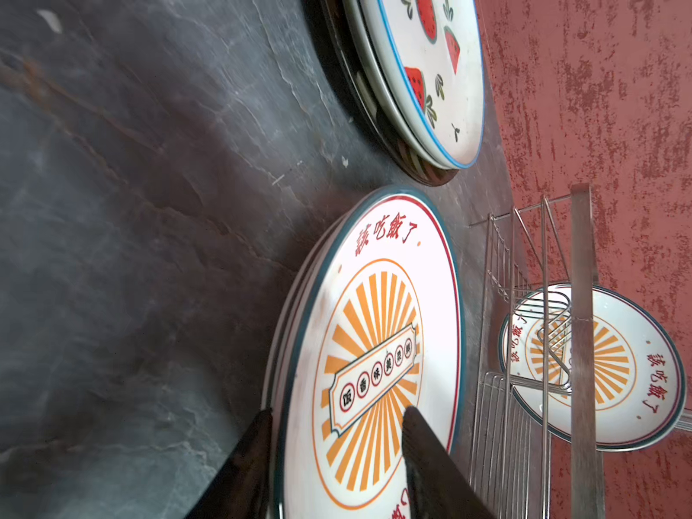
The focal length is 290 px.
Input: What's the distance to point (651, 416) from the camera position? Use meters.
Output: 0.332
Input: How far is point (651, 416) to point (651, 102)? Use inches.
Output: 14.8
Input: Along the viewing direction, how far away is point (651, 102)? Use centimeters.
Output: 40.5
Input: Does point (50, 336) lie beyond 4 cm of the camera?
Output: Yes.
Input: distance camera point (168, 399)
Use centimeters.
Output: 10.6
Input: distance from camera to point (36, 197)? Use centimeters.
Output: 8.2
